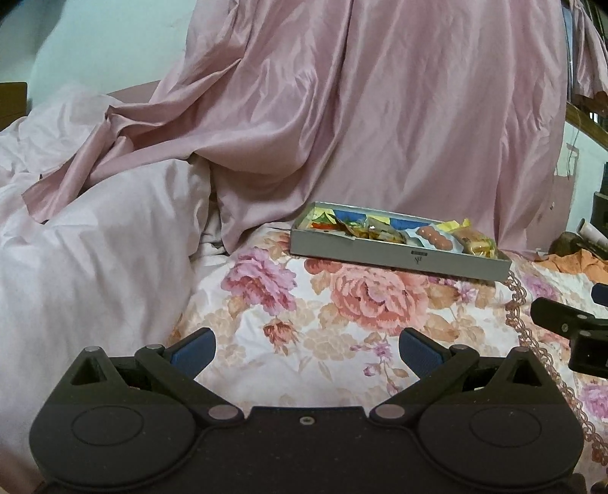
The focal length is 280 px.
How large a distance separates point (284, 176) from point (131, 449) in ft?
1.664

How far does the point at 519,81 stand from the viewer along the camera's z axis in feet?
1.796

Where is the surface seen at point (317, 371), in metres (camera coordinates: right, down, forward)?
(0.011, 0.121, 0.298)

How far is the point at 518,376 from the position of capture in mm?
73

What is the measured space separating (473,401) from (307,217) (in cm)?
51.6

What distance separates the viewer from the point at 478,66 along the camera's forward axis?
47.9 cm

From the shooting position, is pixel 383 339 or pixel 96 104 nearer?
pixel 383 339

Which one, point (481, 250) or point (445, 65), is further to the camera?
point (445, 65)

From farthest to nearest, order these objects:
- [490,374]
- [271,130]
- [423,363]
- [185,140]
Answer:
[271,130]
[185,140]
[423,363]
[490,374]

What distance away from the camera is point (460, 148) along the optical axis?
0.602m

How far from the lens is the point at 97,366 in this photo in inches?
2.77

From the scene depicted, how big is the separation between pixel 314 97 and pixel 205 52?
9.07 inches

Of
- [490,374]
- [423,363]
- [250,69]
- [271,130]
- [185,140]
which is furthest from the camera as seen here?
[250,69]

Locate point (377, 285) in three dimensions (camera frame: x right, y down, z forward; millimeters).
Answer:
(99, 34, 394)

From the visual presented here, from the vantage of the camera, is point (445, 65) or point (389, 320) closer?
point (389, 320)

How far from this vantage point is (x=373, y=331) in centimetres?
36.5

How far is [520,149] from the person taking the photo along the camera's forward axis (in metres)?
0.612

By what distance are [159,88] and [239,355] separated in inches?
21.03

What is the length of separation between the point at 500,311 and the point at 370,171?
1.403 feet

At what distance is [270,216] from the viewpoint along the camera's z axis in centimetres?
52.9

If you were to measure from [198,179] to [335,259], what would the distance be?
9.07 inches

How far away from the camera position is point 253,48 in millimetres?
442

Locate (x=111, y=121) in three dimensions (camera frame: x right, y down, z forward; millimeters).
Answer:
(-331, -237, 350)
